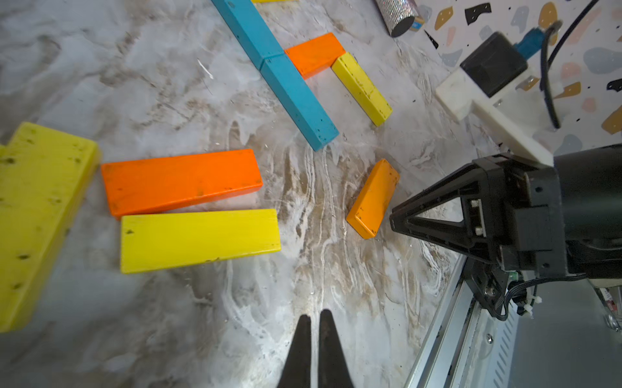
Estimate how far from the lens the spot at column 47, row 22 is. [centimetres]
around 13.4 cm
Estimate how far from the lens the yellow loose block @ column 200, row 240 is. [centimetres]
around 13.0 cm
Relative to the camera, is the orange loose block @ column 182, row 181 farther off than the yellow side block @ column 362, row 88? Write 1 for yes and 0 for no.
0
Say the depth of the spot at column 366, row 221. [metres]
around 0.202 m
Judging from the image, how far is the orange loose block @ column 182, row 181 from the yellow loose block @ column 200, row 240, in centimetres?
around 3.6 cm
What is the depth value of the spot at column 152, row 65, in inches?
around 6.2 in
